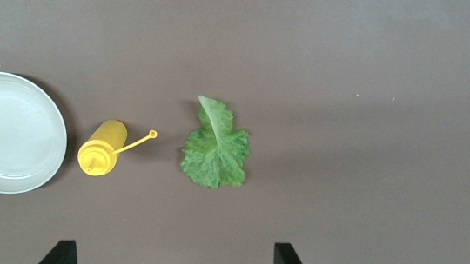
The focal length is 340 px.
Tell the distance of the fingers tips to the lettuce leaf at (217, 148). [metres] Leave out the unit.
0.390
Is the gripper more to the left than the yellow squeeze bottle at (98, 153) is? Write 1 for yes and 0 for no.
0
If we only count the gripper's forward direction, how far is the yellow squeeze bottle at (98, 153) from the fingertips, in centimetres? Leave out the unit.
25.1
